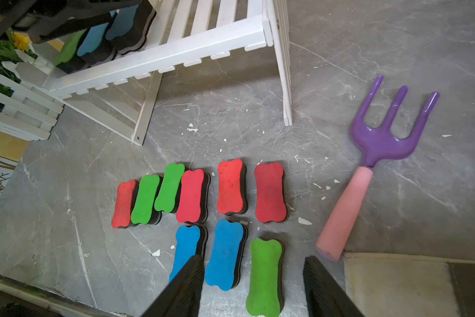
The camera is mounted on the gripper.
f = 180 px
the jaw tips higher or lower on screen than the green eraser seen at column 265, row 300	higher
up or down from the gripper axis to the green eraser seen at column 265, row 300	down
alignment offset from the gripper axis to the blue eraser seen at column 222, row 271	3.4 centimetres to the left, 11.4 centimetres down
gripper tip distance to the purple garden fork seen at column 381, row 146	21.0 centimetres
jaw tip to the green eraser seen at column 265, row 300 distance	12.5 centimetres
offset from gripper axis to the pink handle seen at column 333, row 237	8.6 centimetres to the right, 6.3 centimetres down
